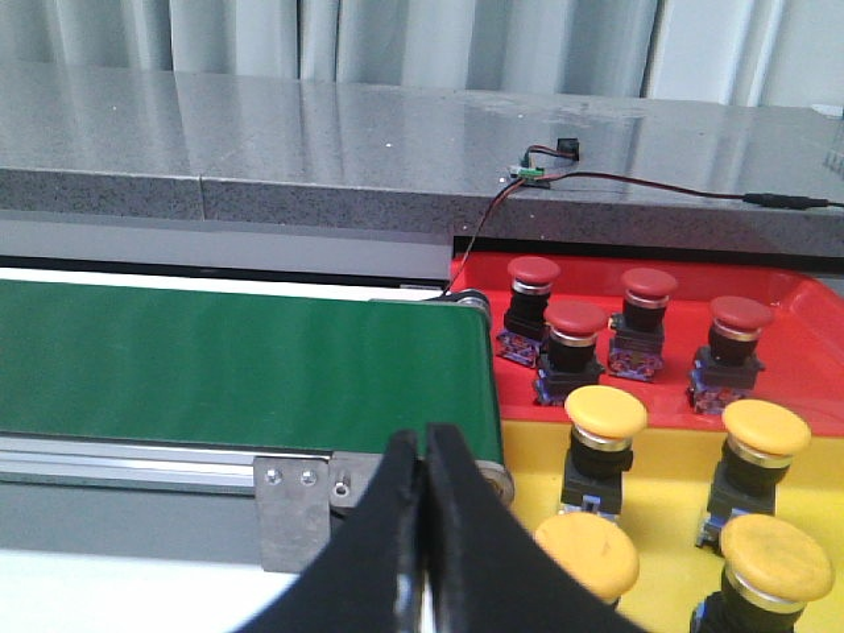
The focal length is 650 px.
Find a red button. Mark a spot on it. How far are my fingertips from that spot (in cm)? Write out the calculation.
Where the fingertips would meet: at (434, 479), depth ≈ 11.7 cm
Red button: at (572, 317), depth ≈ 39.2 cm
Ahead = object depth − fingertip depth = 39.2 − 11.7 = 27.5 cm
Right of the fingertips ≈ 9.1 cm
Down from the fingertips ≈ -2.2 cm
Distance = √(ahead² + right² + down²) = √(27.5² + 9.1² + (-2.2)²) = 29.0 cm
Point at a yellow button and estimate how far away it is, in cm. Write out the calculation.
Location: (602, 409)
Edge pixels: (567, 411), (646, 411)
Size in pixels = 646 − 567 = 79 px
Actual size ≈ 3.7 cm
Depth = focal length × actual size / size in pixels = 650 × 3.7 / 79 = 30.4 cm
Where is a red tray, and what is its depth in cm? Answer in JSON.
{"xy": [801, 348], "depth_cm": 52.6}
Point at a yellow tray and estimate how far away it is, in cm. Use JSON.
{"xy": [666, 484], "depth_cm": 37.7}
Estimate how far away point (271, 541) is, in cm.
30.5
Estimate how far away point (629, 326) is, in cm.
46.0
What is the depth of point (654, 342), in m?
0.456
